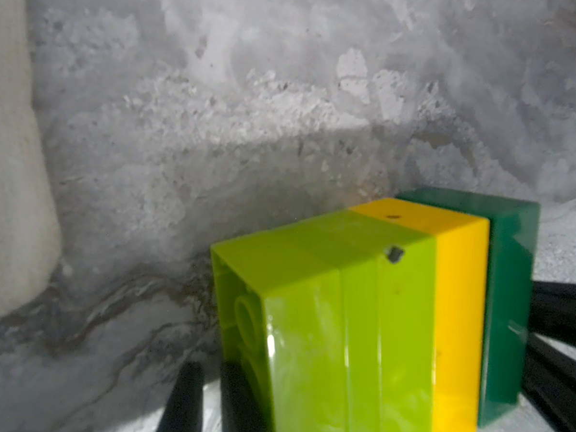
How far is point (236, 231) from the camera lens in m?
0.093

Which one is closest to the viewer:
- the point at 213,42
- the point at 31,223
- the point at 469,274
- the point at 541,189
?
the point at 31,223

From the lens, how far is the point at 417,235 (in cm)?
9.0

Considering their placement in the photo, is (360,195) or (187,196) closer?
(187,196)

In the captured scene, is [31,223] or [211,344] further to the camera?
[211,344]

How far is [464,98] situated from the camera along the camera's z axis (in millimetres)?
134

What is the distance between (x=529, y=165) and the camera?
6.51 inches

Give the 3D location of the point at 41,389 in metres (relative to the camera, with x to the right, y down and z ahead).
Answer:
(-0.061, 0.041, 0.071)

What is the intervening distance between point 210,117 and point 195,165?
0.041 feet

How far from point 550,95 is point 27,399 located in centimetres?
21.5

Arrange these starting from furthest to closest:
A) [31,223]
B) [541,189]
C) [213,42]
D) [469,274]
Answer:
[541,189], [469,274], [213,42], [31,223]

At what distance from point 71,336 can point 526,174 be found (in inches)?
7.25

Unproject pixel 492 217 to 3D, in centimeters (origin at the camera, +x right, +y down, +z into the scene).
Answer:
(5.2, 0.0, 10.1)

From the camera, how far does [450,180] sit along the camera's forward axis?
14.0 centimetres

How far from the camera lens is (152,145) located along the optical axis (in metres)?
0.075

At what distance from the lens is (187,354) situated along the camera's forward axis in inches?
3.61

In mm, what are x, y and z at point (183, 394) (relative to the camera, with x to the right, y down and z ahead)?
(-26, 41, 76)

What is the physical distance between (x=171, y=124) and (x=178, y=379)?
0.206 feet

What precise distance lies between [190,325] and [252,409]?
27 millimetres

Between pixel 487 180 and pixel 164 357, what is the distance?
0.456 ft

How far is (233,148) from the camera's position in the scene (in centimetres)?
8.7

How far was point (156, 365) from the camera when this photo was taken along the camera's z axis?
87 millimetres

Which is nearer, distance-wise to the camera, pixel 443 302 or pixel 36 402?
pixel 36 402
